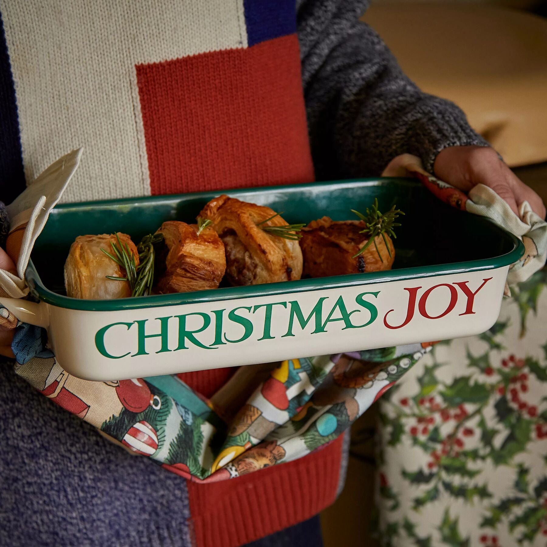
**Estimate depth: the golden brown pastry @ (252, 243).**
59.8cm.

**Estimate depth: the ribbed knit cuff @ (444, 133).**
72.0cm.

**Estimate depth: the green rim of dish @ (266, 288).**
52.7cm.

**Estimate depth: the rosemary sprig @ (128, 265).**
57.6cm.

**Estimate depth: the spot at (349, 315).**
55.5cm.

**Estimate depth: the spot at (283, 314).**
54.0cm.

